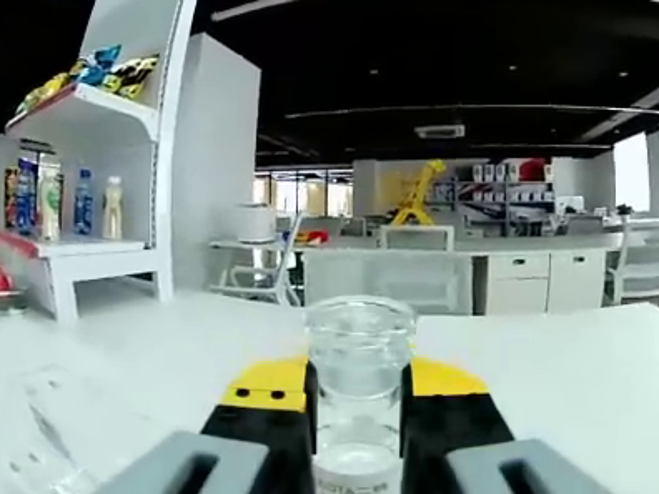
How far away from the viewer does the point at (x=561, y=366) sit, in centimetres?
46.2 cm
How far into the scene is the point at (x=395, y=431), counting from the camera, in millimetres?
106 mm
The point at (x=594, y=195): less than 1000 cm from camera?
yes
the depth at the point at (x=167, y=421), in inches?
14.4 in
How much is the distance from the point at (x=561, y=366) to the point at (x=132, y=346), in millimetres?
754 mm
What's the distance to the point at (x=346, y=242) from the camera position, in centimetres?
273.8 cm
